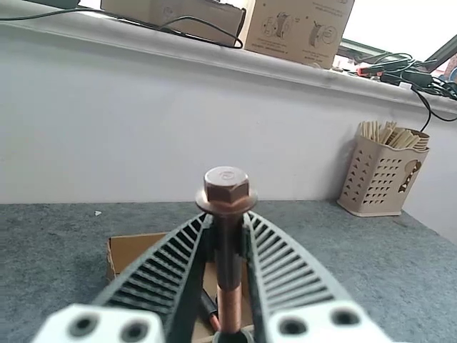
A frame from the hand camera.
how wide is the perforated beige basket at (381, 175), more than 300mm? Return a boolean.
false
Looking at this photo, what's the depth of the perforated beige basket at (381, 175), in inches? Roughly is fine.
26
